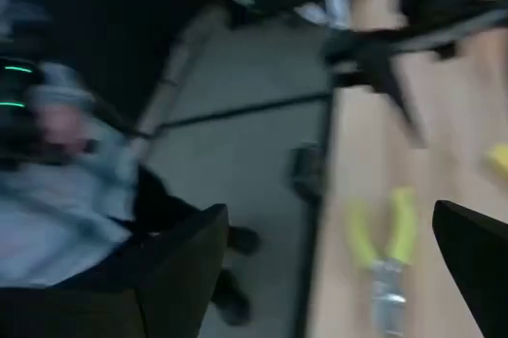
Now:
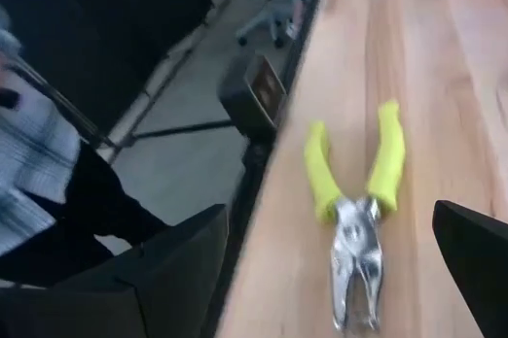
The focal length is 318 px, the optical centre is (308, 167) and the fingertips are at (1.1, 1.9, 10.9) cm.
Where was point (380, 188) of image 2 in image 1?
[400, 255]
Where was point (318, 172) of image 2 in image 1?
[358, 240]
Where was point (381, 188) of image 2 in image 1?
[400, 255]
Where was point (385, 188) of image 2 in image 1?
[403, 255]
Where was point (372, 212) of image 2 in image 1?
[395, 269]
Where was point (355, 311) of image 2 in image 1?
[389, 327]
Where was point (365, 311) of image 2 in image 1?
[394, 327]
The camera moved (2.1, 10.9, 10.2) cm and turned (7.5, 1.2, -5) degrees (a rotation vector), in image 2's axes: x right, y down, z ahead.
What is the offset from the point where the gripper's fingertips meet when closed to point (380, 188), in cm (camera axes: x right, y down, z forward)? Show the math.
In image 1: (400, 255)
Lens distortion: small
Without the rotation = (400, 255) rotated by (-7.5, -1.2, 5) degrees = (387, 309)
Shift in y = 309 - 188 = 121 px
Pixels from centre = 309 - 167 = 142 px
Depth = (focal length · move down - pixels from centre · move ahead) / shift = (318 · 10.9 - 142 · 10.2) / 121 = (3466.2 - 1448.4) / 121 = 2017.8 / 121 = 16.7 cm
Right of the camera = (x - centre x) · depth / focal length = (380 - 308) · 16.7 / 318 = 3.8 cm
Down from the camera = (y - centre y) · depth / focal length = (188 - 167) · 16.7 / 318 = 1.1 cm
Offset = (right, down, depth) - fingertips = (3.8, 1.1, 16.7) - (1.1, 1.9, 10.9) = (2.7, -0.8, 5.8) cm
Is that point where the fingertips would close? no
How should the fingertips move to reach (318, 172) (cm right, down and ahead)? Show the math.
In image 1: (358, 240)
Lens distortion: small
Without the rotation = (358, 240) rotated by (-7.5, -1.2, 5) degrees = (344, 289)
Shift in y = 289 - 172 = 117 px
Pixels from centre = 289 - 167 = 122 px
Depth = (focal length · move down - pixels from centre · move ahead) / shift = (318 · 10.9 - 122 · 10.2) / 117 = (3466.2 - 1244.4) / 117 = 2221.8 / 117 = 19.0 cm
Right of the camera = (x - centre x) · depth / focal length = (318 - 308) · 19.0 / 318 = 0.6 cm
Down from the camera = (y - centre y) · depth / focal length = (172 - 167) · 19.0 / 318 = 0.3 cm
Offset = (right, down, depth) - fingertips = (0.6, 0.3, 19.0) - (1.1, 1.9, 10.9) = (-0.5, -1.6, 8.1) cm
Is that point where the fingertips would close? no
